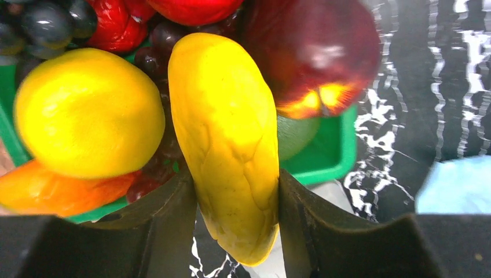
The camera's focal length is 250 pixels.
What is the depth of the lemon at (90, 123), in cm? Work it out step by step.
Actual size ~ 6.8 cm
Endpoints: (74, 50), (102, 177)
Size in pixels = sqrt((102 - 74)**2 + (177 - 50)**2) = 130 px
Distance = focal length * actual size / size in pixels = 250 * 6.8 / 130 = 13.1 cm
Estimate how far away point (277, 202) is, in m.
0.13
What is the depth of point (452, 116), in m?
0.26
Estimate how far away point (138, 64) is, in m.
0.16
